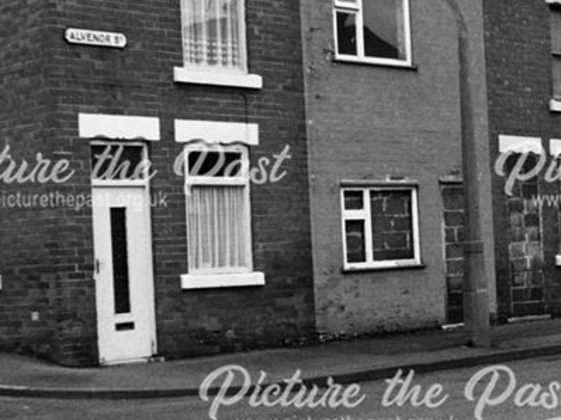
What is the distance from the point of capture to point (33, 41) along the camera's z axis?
16664 mm

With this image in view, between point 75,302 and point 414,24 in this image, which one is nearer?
point 75,302

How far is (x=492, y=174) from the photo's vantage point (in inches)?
888

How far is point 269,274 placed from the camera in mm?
18695

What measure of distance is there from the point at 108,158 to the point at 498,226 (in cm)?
822

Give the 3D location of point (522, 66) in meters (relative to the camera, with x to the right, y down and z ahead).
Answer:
(4.42, -2.62, 23.20)

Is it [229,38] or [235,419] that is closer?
[235,419]

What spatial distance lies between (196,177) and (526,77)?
7990 mm

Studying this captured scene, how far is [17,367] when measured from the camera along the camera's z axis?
52.5 feet

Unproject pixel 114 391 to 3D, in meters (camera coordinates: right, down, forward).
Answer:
(-1.81, 1.99, 14.43)

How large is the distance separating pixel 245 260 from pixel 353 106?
10.6 feet

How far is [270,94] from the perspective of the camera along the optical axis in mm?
18923

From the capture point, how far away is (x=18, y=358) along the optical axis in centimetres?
1674

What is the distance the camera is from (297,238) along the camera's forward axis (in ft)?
62.7

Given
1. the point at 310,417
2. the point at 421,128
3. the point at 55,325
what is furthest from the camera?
the point at 421,128

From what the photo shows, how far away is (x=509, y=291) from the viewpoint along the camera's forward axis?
74.5 ft

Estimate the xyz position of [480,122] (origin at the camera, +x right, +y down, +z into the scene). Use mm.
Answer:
(3488, -1523, 22279)

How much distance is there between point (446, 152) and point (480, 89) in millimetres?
1627

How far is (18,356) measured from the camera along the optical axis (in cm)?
1695

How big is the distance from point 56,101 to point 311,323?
5228 millimetres

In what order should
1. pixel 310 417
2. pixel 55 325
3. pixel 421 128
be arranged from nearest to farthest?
pixel 310 417 → pixel 55 325 → pixel 421 128

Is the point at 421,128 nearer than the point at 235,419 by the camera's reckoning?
No

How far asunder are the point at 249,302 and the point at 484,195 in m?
5.79
